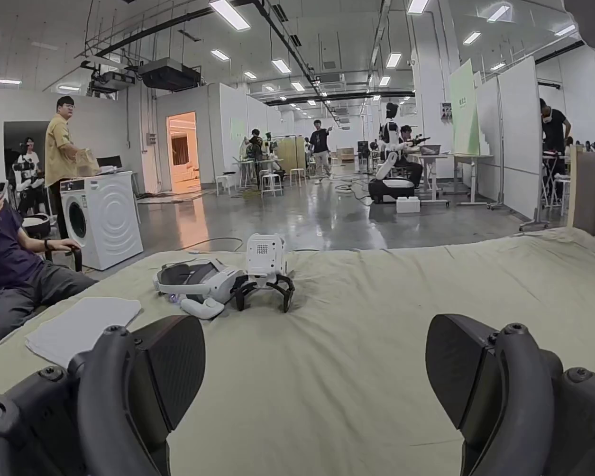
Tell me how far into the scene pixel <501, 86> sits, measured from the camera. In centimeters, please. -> 226.2 centimeters
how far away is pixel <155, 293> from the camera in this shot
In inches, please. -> 30.4 inches
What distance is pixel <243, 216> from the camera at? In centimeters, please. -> 397.8 centimeters
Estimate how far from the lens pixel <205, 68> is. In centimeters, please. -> 613.9 centimeters
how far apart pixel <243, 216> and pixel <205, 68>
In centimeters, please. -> 510.5 centimeters
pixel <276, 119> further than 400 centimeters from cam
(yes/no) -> yes
